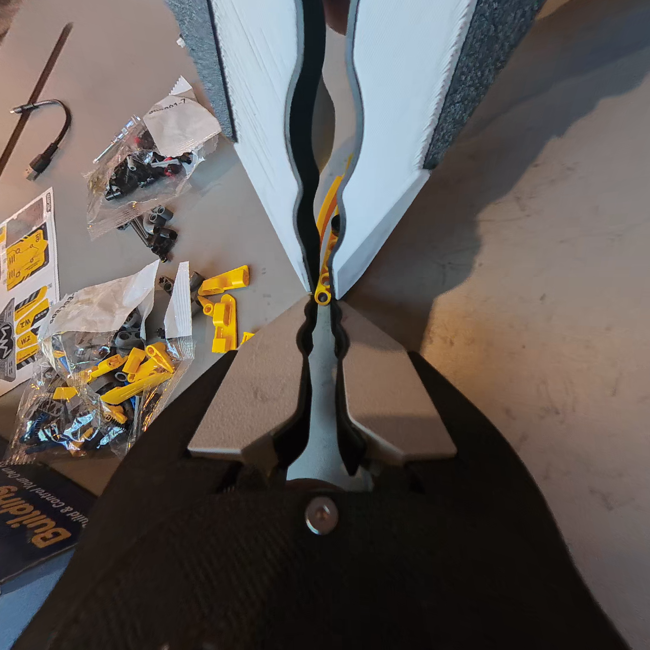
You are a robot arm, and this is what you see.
Which sits in front relative to the camera, the grey table at (527, 316) or point (390, 395)?
(A) point (390, 395) (B) the grey table at (527, 316)
(A)

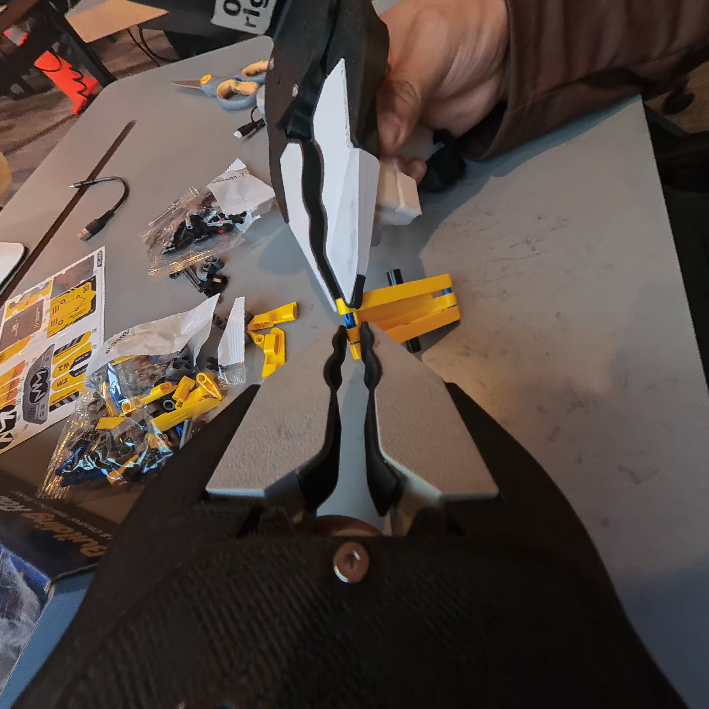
Which sits in front relative to the camera, point (635, 622) or point (438, 85)?
(A) point (635, 622) (B) point (438, 85)
(A)

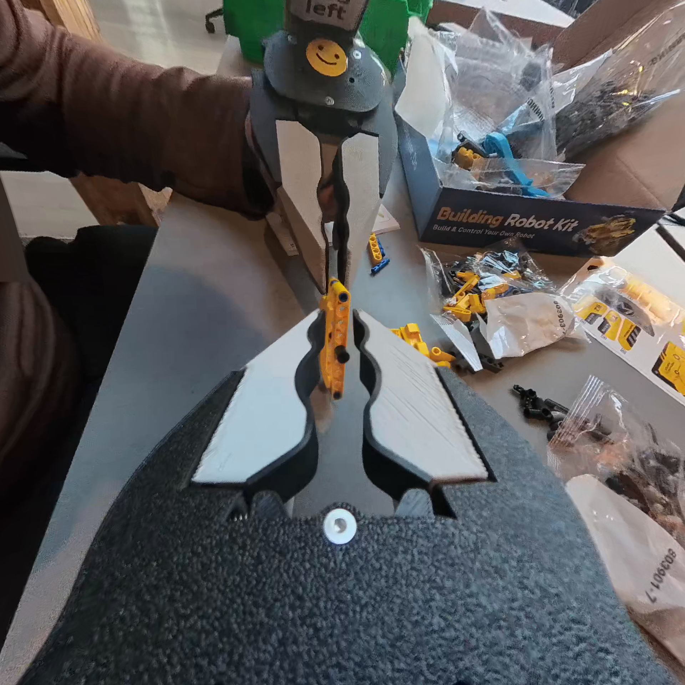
Which sits in front relative to the camera, point (116, 323) or the brown sleeve at (111, 130)?
(A) point (116, 323) (B) the brown sleeve at (111, 130)
(B)

